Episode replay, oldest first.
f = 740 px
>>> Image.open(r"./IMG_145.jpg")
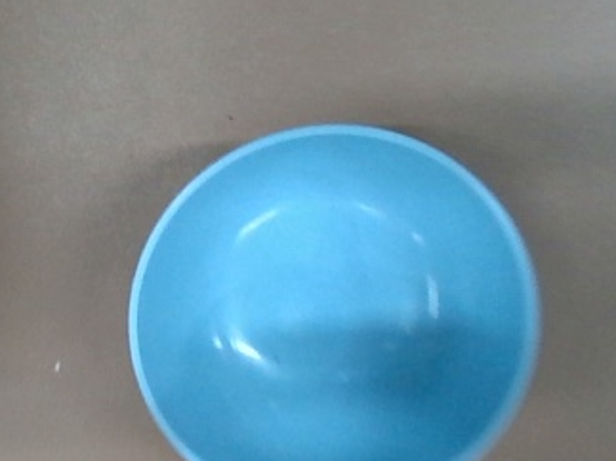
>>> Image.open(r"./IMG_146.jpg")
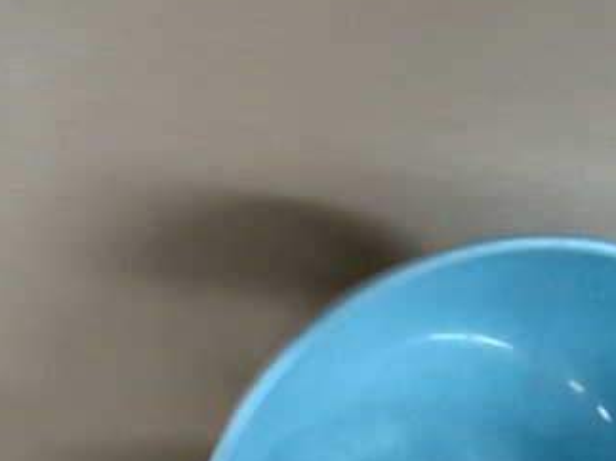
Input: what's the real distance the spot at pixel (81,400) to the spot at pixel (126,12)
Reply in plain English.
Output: About 0.103 meters.
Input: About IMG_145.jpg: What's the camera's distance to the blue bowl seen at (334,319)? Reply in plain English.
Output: It's roughly 0.281 meters from the lens.
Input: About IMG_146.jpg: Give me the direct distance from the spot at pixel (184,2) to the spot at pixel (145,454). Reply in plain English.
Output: 0.122 meters
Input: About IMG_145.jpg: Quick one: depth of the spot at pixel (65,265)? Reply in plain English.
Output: Its depth is about 0.287 meters.
